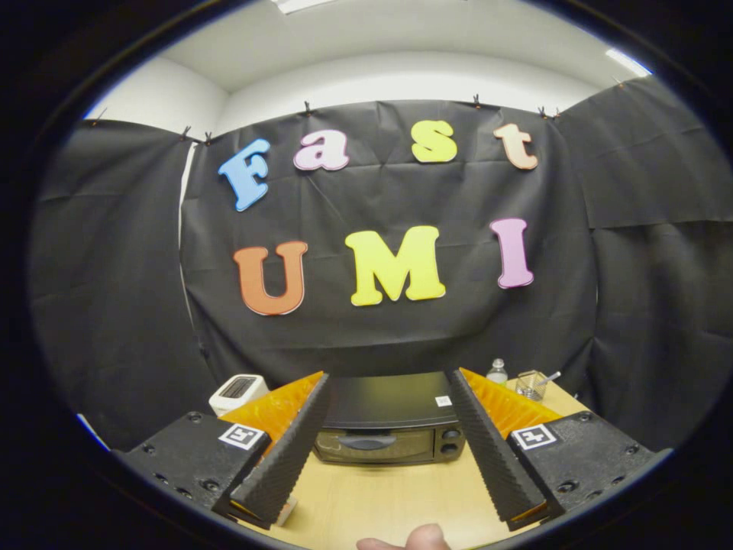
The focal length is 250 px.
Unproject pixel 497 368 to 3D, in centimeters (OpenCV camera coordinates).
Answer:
(34.3, 29.0, 54.5)

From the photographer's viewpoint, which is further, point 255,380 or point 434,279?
point 434,279

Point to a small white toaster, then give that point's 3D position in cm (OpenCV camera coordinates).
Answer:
[237, 392], at (-38.4, 37.9, 55.8)

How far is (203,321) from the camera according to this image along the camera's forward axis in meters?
0.886

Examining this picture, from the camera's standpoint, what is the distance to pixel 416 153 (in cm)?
87.3

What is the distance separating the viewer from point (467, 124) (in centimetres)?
87.3

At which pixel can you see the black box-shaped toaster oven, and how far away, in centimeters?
(388, 425), 38.9 centimeters

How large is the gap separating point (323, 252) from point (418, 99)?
0.969 meters

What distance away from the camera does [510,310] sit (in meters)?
0.825

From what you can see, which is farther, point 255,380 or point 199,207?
point 199,207

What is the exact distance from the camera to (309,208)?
35.00 inches

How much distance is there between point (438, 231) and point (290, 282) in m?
0.584

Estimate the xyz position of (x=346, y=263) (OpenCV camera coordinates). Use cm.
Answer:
(-7.2, -4.5, 87.4)

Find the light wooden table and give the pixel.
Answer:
(388, 504)

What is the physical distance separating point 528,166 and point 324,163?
2.931ft

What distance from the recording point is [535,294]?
2.674ft

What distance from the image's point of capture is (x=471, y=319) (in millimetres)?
819

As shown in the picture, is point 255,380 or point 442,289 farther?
point 442,289

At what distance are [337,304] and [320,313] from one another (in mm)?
76

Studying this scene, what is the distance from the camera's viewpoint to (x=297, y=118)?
0.908 meters
